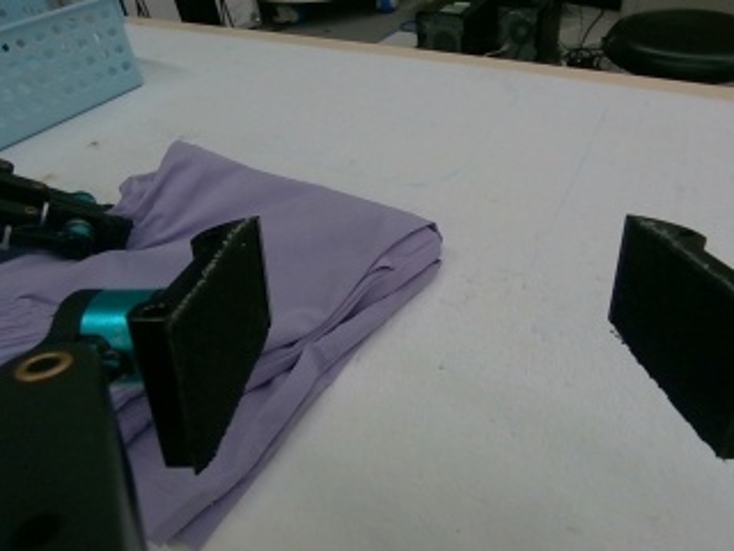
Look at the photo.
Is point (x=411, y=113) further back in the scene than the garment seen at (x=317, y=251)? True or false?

true

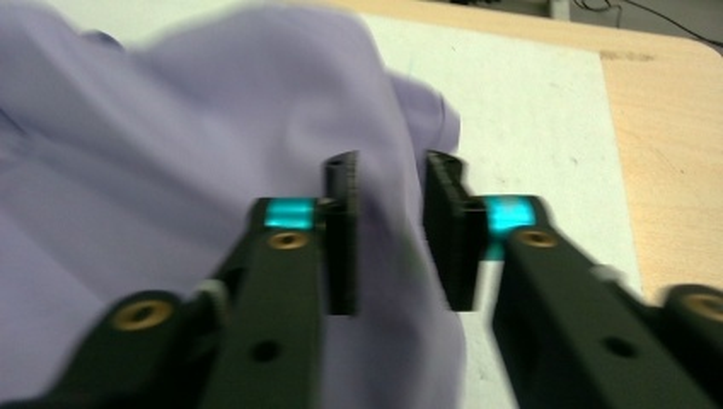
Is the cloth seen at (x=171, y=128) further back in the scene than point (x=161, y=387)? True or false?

true

